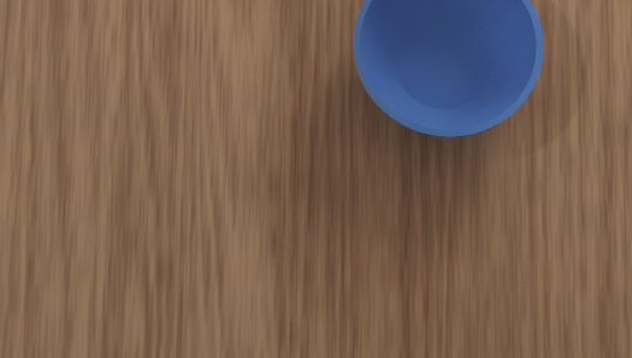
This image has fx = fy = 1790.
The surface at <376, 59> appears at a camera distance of 32.6 inches.
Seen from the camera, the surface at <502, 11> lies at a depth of 32.7 inches.
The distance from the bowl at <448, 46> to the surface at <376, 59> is 1.4 inches.
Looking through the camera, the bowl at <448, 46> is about 33.0 inches away.
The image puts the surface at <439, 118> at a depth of 32.5 inches.
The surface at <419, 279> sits 32.2 inches from the camera.
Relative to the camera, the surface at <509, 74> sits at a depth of 32.6 inches.
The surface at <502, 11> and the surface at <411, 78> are 2.1 inches apart.
